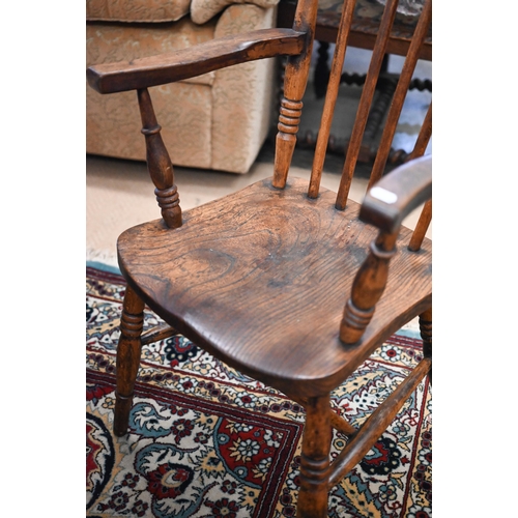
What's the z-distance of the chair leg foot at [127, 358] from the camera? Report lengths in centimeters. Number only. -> 164.1
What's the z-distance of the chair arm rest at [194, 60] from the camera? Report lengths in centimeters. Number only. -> 143.4
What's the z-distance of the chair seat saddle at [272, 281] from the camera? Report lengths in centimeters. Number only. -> 145.4
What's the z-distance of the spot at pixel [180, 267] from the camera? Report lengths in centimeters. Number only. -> 146.8
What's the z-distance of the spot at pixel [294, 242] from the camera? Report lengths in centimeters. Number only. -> 154.5
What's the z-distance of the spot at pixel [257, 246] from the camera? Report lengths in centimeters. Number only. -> 153.0
